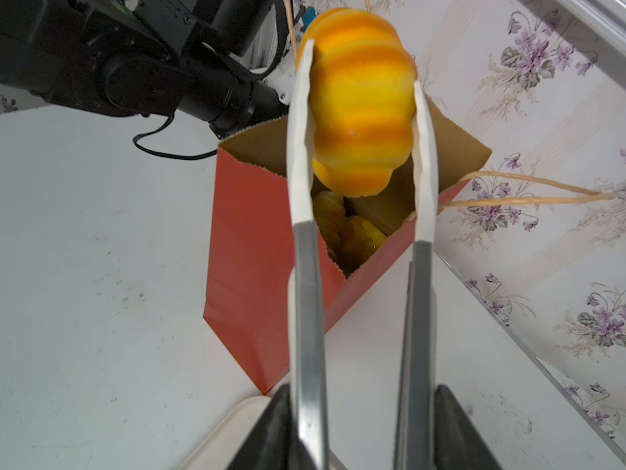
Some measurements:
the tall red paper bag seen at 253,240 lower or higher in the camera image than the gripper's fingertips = higher
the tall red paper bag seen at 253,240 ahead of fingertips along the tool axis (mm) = 118
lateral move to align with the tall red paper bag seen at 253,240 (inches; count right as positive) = -3
